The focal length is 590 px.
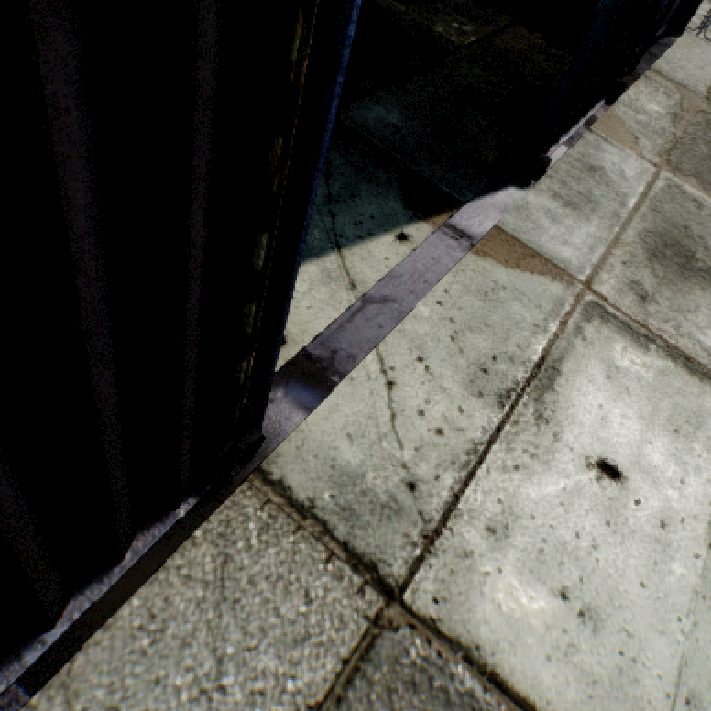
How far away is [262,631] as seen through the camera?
4.45m

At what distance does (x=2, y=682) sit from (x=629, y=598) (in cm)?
453

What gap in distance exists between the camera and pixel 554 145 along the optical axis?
29.4 feet

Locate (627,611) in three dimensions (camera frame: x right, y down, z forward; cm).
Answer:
(233, 214, 503)

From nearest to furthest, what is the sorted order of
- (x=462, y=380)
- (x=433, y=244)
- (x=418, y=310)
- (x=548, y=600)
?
(x=548, y=600) < (x=462, y=380) < (x=418, y=310) < (x=433, y=244)

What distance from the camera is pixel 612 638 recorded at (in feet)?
16.0

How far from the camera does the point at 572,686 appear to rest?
4630 mm

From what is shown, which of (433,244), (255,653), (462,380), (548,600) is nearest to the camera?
(255,653)

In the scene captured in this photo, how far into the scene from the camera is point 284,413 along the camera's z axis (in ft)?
17.5

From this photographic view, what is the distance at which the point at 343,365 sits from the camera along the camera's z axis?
5751 mm

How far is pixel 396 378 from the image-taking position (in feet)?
19.2

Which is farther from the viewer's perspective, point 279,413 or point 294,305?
point 294,305

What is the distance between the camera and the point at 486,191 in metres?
7.89

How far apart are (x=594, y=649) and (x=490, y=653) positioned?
2.97 ft

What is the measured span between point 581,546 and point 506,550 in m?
0.74

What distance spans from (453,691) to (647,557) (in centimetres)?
221

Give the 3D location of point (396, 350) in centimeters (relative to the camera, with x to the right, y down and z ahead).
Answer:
(45, -7, 605)

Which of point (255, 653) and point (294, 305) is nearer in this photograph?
point (255, 653)

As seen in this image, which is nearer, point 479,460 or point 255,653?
point 255,653

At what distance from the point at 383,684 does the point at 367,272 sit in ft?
12.7

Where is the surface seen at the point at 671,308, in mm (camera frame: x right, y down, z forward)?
(4279, -626, 7429)

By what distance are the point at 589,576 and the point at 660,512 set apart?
3.73 feet

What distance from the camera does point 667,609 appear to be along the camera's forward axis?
5107mm
